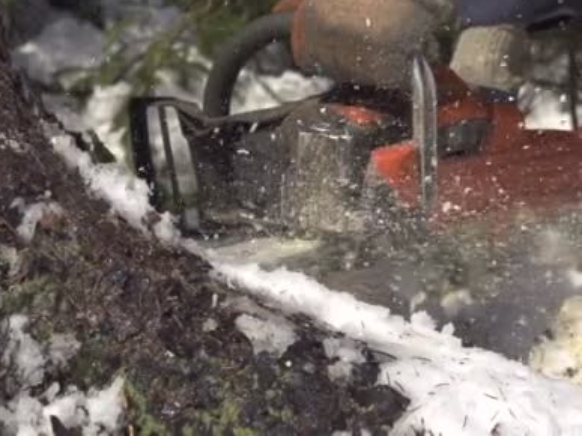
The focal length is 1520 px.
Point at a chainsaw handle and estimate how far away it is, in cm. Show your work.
Position in the image: (241, 57)
Edge pixels: (203, 109), (281, 12)
Apparent size = √((281 − 203)² + (109 − 12)²) = 124 px
Real size ≈ 10.2 cm
Depth = focal length × real size ÷ apparent size = 1520 × 10.2 ÷ 124 = 125.0 cm
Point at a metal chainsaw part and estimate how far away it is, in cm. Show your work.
Position in the image: (426, 130)
Edge pixels: (421, 56), (429, 212)
Apparent size = √((429 − 421)² + (212 − 56)²) = 156 px
Real size ≈ 10.8 cm
Depth = focal length × real size ÷ apparent size = 1520 × 10.8 ÷ 156 = 105.2 cm
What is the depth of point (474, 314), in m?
0.982
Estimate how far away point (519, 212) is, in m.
1.083
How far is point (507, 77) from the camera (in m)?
1.105
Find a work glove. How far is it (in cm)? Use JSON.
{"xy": [375, 15], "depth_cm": 110.5}
